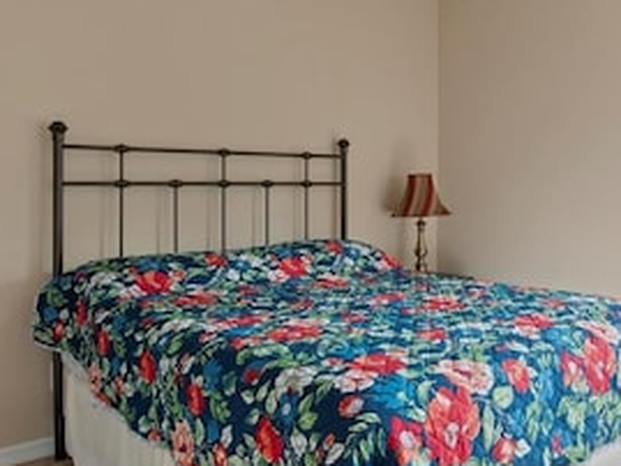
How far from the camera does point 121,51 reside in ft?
11.6

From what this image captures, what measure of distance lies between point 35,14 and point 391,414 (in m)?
2.53

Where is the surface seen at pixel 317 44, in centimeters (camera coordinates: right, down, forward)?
(5, -109, 420)

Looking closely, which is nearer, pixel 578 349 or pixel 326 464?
pixel 326 464

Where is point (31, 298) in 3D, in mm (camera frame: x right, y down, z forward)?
(-1185, 277, 3411)

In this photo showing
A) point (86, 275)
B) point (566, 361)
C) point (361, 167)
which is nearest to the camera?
point (566, 361)

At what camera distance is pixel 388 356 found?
2.02 metres

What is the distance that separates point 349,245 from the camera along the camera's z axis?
154 inches

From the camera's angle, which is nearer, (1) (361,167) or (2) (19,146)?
(2) (19,146)

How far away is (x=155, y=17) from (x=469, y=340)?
2348mm

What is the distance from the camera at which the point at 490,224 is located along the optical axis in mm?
4501

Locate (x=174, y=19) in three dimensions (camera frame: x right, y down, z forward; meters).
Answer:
(-0.65, -1.06, 3.68)

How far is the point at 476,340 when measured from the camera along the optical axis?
84.8 inches

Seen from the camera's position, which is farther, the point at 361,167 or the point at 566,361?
the point at 361,167

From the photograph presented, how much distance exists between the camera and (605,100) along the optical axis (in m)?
3.76

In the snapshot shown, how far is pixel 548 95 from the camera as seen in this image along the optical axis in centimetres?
408

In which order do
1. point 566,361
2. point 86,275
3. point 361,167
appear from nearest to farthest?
point 566,361 < point 86,275 < point 361,167

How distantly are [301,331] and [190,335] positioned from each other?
35 centimetres

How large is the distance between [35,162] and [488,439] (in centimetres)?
239

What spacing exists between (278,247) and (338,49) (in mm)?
1326

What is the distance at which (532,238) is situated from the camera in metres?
4.23

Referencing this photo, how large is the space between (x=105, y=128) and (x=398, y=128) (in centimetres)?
187

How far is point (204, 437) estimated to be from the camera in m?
2.15
